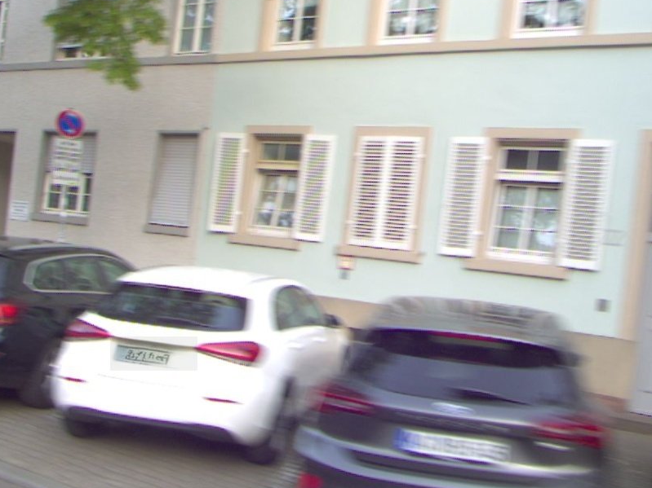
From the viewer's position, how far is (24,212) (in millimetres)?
16656

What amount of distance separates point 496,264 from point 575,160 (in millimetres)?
1665

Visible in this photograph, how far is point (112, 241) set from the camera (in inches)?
597

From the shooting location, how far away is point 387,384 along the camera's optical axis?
4251 millimetres

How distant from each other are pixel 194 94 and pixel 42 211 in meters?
4.49

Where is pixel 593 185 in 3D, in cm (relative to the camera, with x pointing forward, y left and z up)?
(1006, -340, 72)

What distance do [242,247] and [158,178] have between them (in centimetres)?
241

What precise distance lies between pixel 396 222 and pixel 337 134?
176 cm

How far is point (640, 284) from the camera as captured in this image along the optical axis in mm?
9699

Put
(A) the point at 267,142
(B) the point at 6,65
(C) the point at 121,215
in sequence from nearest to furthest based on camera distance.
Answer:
(A) the point at 267,142 → (C) the point at 121,215 → (B) the point at 6,65

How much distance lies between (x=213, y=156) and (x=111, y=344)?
8.12m

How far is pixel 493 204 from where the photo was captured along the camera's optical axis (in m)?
11.0

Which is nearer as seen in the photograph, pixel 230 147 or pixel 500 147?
pixel 500 147

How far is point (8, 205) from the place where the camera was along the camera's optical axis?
66.3ft

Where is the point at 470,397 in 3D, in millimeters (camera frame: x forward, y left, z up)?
(4053, -742, -759)

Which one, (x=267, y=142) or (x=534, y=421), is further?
(x=267, y=142)

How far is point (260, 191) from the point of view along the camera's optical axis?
13.6 meters

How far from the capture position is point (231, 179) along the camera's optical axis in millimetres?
13497

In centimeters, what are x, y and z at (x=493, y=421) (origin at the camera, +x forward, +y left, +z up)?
(396, -84, -86)

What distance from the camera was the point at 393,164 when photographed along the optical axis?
11.8 m

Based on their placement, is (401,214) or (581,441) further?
(401,214)

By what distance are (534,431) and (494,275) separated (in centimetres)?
699

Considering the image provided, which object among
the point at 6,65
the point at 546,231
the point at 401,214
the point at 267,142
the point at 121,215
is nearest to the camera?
the point at 546,231
